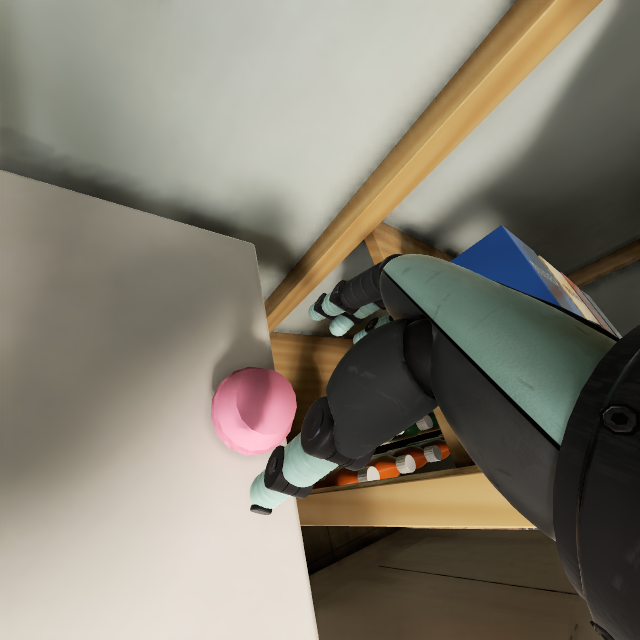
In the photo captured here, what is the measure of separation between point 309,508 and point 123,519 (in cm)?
30.1

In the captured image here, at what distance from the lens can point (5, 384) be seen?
0.163 metres

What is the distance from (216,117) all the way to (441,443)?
70.8 cm

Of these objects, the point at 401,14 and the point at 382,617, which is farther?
the point at 382,617

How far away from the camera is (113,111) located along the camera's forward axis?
0.254m

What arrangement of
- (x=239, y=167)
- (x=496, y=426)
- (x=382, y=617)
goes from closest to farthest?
1. (x=496, y=426)
2. (x=239, y=167)
3. (x=382, y=617)

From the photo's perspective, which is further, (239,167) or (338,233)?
(338,233)

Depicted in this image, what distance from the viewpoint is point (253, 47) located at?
0.238 m

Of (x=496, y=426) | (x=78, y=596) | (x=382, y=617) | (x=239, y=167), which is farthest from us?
(x=382, y=617)

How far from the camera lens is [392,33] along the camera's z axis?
251 millimetres

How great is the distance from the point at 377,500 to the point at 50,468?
0.956 feet

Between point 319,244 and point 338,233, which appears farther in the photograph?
point 319,244

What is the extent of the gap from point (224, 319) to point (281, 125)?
0.217 m

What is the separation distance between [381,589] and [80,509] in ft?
2.896

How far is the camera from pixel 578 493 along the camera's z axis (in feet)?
0.125

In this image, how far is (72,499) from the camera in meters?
0.156

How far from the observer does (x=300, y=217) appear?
413 millimetres

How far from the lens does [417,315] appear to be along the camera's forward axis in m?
0.082

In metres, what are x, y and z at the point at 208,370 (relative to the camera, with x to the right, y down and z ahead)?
(-0.096, 0.043, 0.237)

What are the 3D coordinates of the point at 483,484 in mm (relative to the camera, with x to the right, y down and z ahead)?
(136, 137, 229)

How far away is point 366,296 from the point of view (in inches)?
5.61

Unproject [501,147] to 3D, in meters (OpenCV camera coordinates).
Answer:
(0.254, -0.241, 0.386)

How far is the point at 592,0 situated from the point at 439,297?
359 mm
